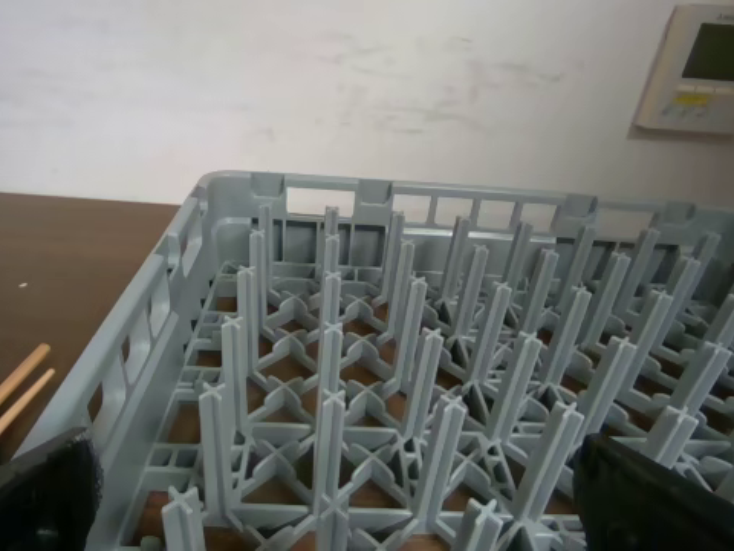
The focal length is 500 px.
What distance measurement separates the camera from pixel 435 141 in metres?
0.61

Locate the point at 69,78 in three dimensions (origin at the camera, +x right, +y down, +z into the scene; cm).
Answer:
(-33.8, -22.3, 53.8)

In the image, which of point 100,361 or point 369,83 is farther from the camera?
point 369,83

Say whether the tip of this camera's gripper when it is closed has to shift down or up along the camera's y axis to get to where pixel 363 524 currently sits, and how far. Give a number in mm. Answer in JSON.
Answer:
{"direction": "down", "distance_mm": 92}

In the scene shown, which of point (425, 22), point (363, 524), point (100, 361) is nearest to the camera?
point (100, 361)

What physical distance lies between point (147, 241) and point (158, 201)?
4.38 inches

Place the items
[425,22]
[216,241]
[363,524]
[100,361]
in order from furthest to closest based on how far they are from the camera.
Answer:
1. [425,22]
2. [216,241]
3. [363,524]
4. [100,361]

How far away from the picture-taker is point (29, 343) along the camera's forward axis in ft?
1.18

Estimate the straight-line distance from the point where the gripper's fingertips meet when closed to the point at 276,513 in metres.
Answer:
0.18

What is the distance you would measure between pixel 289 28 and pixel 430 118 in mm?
189

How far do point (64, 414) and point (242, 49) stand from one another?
1.533 ft

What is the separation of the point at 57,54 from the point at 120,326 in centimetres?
45.7

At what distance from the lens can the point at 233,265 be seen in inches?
17.68

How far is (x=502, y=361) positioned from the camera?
37.7cm

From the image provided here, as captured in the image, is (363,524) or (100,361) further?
(363,524)

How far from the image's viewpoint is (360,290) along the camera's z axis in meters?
0.45

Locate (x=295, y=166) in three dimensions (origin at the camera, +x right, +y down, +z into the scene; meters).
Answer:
(-0.088, -0.134, 0.605)

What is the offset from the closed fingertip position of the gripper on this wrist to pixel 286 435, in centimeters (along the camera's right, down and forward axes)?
(-4.2, 6.0, 19.7)

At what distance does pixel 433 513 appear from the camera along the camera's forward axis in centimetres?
25.6

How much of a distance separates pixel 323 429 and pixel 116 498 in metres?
0.10

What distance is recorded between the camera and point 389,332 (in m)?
0.39

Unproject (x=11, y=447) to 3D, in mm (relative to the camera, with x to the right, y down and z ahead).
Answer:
(-213, 103, 281)

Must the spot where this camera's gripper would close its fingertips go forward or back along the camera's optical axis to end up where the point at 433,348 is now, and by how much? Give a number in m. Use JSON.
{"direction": "forward", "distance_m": 0.177}

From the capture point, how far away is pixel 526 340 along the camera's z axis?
273 mm

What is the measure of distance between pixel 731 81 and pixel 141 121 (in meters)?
0.70

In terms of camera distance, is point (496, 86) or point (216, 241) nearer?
point (216, 241)

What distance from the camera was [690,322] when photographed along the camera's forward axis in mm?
466
